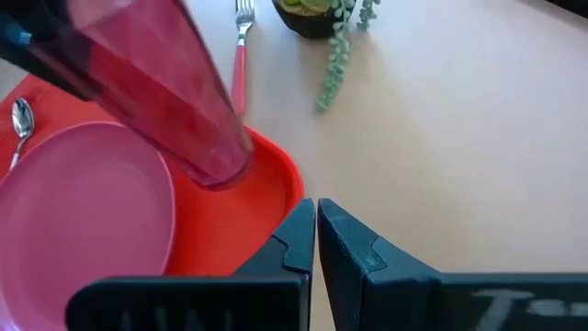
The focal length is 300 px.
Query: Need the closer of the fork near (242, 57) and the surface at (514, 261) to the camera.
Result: the surface at (514, 261)
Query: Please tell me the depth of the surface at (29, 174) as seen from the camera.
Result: Looks like 37.1 cm.
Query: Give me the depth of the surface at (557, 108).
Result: Somewhere near 29.7 cm.
